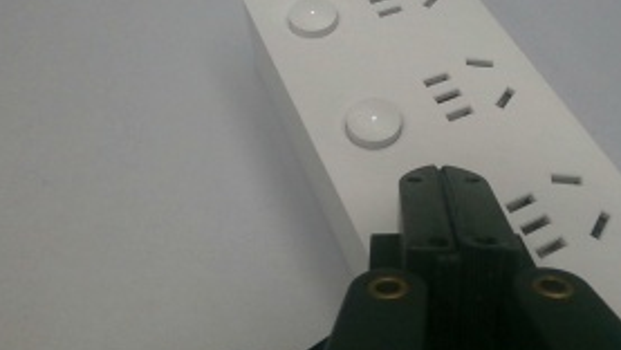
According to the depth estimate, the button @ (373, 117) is 0.12 metres from the camera.
